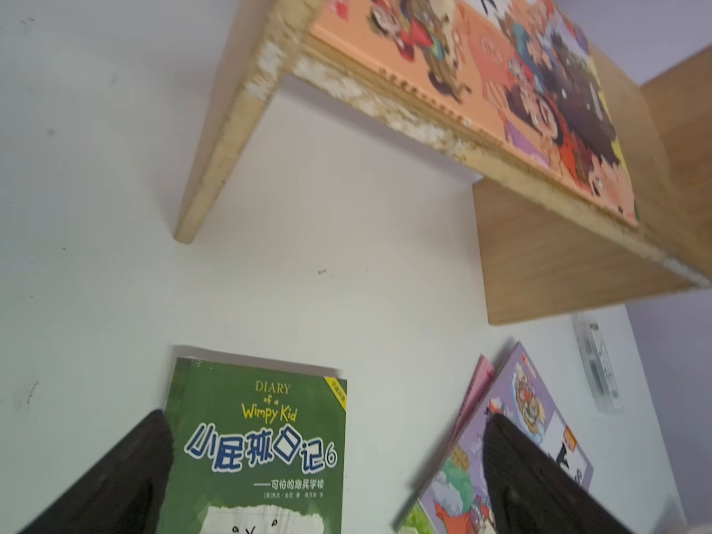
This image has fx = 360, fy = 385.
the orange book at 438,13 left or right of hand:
right
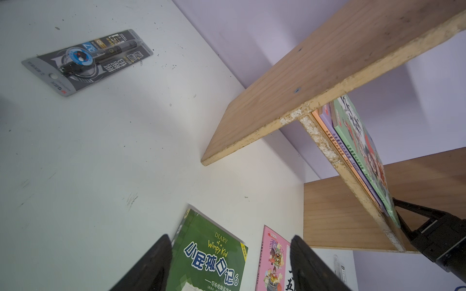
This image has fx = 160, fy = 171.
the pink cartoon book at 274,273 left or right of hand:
right
